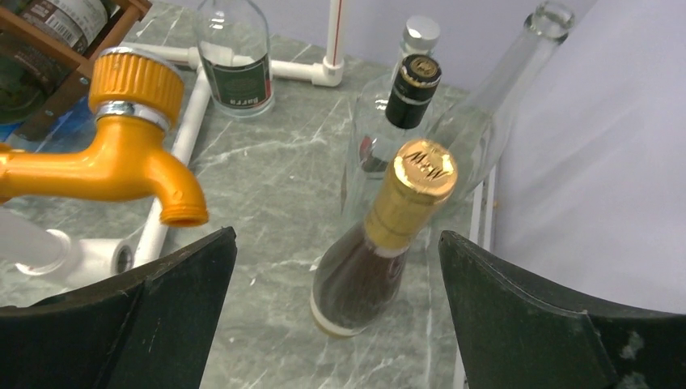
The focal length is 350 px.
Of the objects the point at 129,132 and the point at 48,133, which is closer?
the point at 129,132

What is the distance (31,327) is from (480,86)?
34.8cm

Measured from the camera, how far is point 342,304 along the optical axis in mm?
278

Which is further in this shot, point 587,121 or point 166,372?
point 587,121

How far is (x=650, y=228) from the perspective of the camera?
0.280m

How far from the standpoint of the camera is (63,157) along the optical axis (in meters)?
0.150

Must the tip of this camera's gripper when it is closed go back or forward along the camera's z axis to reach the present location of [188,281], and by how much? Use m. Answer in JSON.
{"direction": "back", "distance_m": 0.043}

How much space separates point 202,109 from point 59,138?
0.195 m

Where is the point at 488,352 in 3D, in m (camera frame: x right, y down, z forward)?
(0.037, 0.043, 0.094)

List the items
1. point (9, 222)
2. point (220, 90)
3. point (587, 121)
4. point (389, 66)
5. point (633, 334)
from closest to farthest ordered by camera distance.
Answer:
point (633, 334) < point (9, 222) < point (587, 121) < point (220, 90) < point (389, 66)

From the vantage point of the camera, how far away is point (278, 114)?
548mm

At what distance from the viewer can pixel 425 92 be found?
23.6cm

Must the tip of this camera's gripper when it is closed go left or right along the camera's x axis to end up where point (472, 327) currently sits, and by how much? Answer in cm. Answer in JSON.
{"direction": "right", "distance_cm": 4.3}

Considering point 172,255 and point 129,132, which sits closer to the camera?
point 172,255

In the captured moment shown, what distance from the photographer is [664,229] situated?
0.267 m

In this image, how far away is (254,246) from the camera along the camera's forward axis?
0.447 m

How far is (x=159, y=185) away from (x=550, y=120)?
19.90 inches

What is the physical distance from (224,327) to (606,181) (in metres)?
0.432

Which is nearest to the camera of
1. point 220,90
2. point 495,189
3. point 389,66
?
point 220,90

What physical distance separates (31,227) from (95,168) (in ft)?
0.419

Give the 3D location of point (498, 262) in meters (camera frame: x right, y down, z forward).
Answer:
(0.043, 0.020, 0.101)

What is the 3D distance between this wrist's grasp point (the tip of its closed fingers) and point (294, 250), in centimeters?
31.4

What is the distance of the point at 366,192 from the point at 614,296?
228mm

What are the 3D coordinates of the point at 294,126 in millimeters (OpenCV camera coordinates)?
(-84, -103, 542)

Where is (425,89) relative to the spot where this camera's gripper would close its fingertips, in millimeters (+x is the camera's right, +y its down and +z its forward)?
(56, -87, 84)

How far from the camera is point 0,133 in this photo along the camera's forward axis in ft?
1.325

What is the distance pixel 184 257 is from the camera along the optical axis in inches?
4.17
